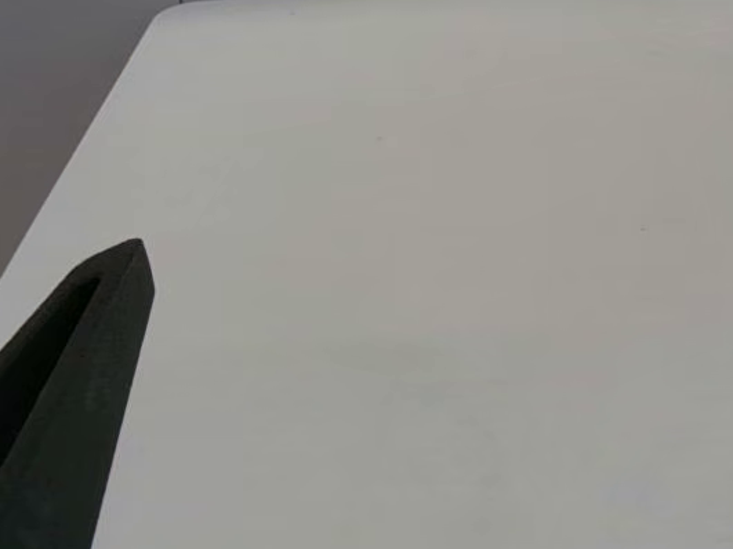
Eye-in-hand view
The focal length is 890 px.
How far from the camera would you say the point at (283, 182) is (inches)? Approx. 20.3 in
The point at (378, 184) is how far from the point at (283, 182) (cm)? Approx. 5.6 cm
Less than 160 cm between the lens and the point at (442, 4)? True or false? True
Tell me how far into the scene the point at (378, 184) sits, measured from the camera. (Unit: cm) Approx. 50.1 cm
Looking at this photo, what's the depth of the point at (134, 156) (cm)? Approx. 55.6 cm
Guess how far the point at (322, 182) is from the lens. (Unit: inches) Approx. 20.1 in
